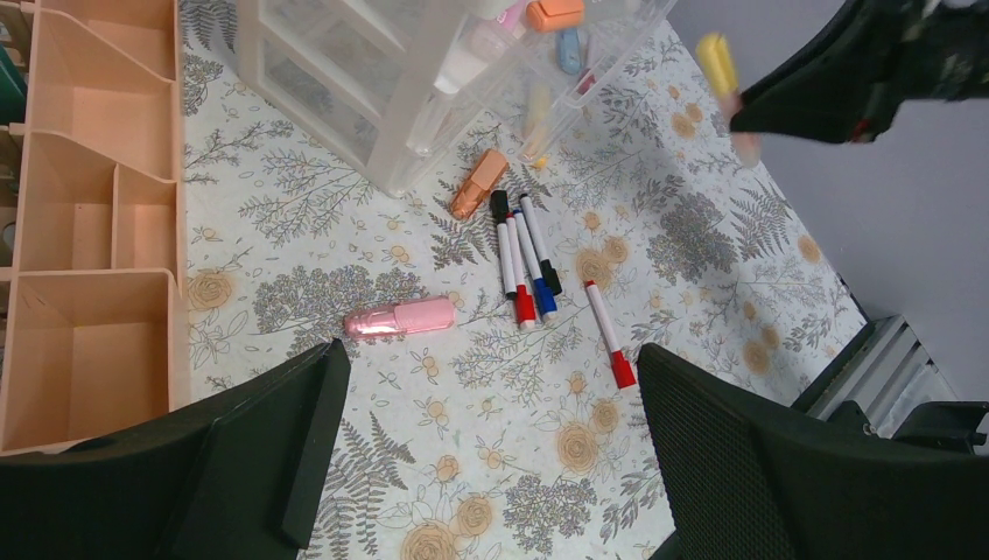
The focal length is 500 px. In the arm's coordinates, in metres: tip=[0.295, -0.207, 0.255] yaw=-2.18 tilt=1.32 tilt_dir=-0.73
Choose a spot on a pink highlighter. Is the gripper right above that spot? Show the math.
Pink highlighter: pixel (420, 315)
Where the gripper would land: (351, 440)
Gap right in the image ≈ 0.039 m
Gap up in the image ≈ 0.096 m
Image right, in the arm's axes = (cos(yaw), sin(yaw)) = (cos(-2.18), sin(-2.18)) = (-0.572, -0.820)
Image up, in the arm's axes = (-sin(yaw), cos(yaw)) = (0.820, -0.572)
Move = gap right × image right + gap up × image up = 0.039 × (-0.572, -0.820) + 0.096 × (0.820, -0.572) = (0.056, -0.087) m
Target = tip + move = (0.295, -0.207) + (0.056, -0.087) = (0.351, -0.294) m
Length of the move = √(0.056² + (-0.087)²) = 0.103 m
Lined up (within 0.02 m)? 0.103 ≥ 0.02, so no
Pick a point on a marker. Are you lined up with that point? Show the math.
Marker: pixel (619, 364)
Where the gripper would land: (351, 440)
Gap right in the image ≈ 0.232 m
Gap up in the image ≈ 0.079 m
Image right, in the arm's axes = (cos(yaw), sin(yaw)) = (cos(-2.18), sin(-2.18)) = (-0.572, -0.820)
Image up, in the arm's axes = (-sin(yaw), cos(yaw)) = (0.820, -0.572)
Move = gap right × image right + gap up × image up = 0.232 × (-0.572, -0.820) + 0.079 × (0.820, -0.572) = (-0.068, -0.235) m
Target = tip + move = (0.295, -0.207) + (-0.068, -0.235) = (0.227, -0.442) m
Length of the move = √((-0.068)² + (-0.235)²) = 0.245 m
Lined up (within 0.02 m)? 0.245 ≥ 0.02, so no
